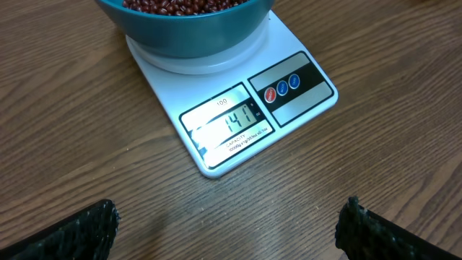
* **the display near (211, 134) est. width (centimeters):** 2
* **greater camera distance (the bowl, the white scale):** white scale
* **the display near (211, 134) span (centimeters):** 6
* **depth at the display near (211, 134) (centimeters):** 20
